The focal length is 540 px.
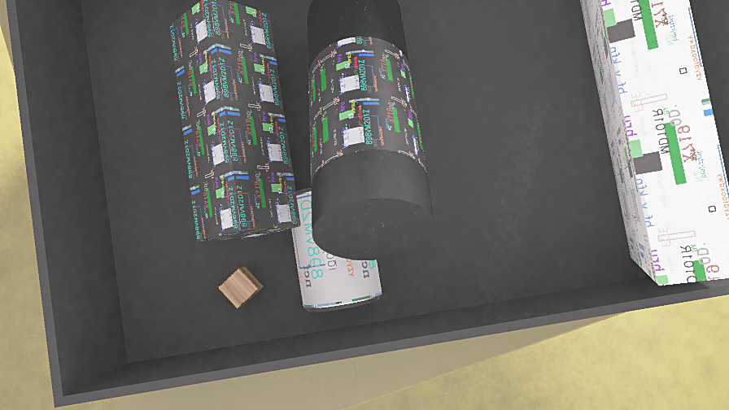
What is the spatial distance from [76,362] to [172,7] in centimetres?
35.7

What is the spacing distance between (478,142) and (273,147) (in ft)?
0.697

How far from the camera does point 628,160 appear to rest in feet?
1.282

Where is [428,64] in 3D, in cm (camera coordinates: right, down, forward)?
(6.6, -14.5, 56.1)

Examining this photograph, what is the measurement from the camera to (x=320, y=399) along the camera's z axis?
0.538 metres

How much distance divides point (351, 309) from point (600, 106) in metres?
0.329

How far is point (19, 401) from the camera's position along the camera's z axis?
1.234 m

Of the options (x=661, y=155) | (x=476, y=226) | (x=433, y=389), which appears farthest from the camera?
(x=433, y=389)

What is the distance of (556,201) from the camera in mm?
551

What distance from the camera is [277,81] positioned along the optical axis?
0.496 meters

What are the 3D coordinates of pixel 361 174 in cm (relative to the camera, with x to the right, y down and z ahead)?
(-0.2, -2.0, 36.0)

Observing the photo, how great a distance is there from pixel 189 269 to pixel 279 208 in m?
0.141

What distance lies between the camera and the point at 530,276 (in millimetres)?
545

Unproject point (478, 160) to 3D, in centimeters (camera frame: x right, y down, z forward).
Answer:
(11.7, -4.5, 55.4)

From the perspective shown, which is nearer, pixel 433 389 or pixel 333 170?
pixel 333 170

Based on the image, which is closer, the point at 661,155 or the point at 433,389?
the point at 661,155

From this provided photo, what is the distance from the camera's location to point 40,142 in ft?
1.462

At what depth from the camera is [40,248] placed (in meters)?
0.428

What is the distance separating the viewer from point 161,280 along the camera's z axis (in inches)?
21.37

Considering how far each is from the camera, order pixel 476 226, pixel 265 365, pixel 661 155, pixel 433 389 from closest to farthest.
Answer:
pixel 661 155 < pixel 265 365 < pixel 476 226 < pixel 433 389

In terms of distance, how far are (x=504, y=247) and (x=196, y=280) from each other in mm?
312

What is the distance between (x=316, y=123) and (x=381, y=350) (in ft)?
0.601
